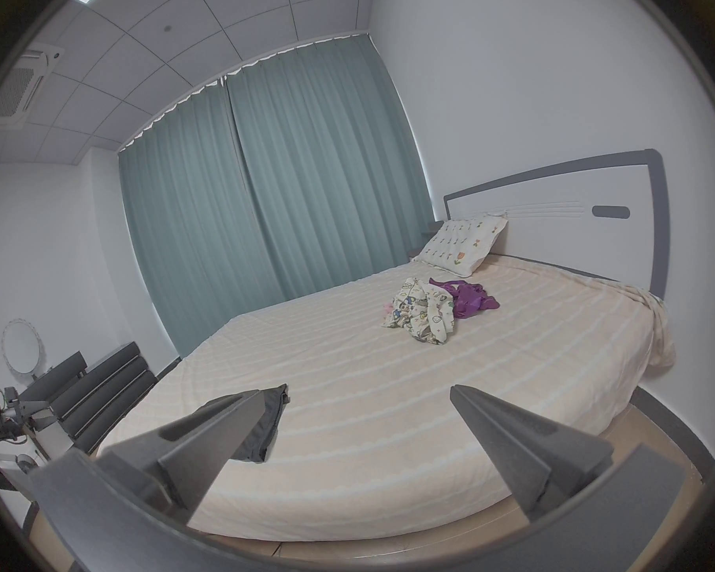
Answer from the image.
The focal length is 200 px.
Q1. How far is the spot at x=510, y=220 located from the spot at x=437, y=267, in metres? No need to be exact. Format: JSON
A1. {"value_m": 0.5}

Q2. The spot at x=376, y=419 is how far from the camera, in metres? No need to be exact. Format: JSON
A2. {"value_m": 0.4}

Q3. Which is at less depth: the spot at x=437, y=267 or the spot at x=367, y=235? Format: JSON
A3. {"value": "spot at x=437, y=267"}

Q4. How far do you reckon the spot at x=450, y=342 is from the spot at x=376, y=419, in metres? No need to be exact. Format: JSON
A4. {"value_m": 0.3}

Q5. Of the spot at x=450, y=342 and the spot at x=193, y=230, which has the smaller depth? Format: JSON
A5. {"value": "spot at x=450, y=342"}

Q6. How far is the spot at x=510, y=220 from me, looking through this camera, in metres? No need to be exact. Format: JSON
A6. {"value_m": 0.9}

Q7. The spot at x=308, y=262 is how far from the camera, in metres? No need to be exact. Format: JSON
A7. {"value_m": 1.9}

